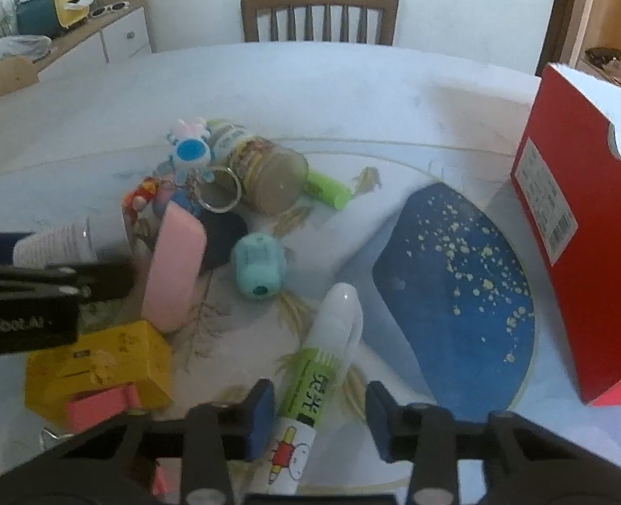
(1) What is the depth value of the spot at pixel 542,436 (centimeters)? Format: JSON
Solution: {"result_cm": 6.9}
(2) Depth-wise, the spot at pixel 497,307 or the spot at pixel 194,13: which comes first? Format: JSON
Solution: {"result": "spot at pixel 497,307"}
(3) Which is closest to the camera between the spot at pixel 391,273 and the spot at pixel 395,485? Format: JSON
Solution: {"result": "spot at pixel 395,485"}
(4) How far is the spot at pixel 497,307 to the spot at pixel 395,485 (centimeters)? Format: JSON
Solution: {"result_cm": 11.9}
(5) Depth estimate for the spot at pixel 534,406, please. (in centimeters) Format: JSON
Solution: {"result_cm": 16.1}
